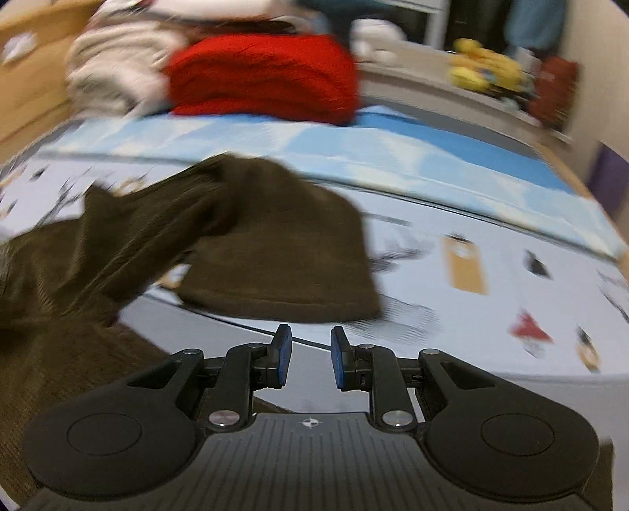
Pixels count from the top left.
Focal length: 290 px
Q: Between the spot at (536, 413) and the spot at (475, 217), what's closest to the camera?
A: the spot at (536, 413)
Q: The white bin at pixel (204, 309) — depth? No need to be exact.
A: I can't see the white bin here.
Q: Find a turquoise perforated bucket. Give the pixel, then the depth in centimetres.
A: I can't see the turquoise perforated bucket here.
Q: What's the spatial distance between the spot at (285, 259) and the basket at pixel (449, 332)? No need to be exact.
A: I'd need a view that shows the basket, and this one doesn't.
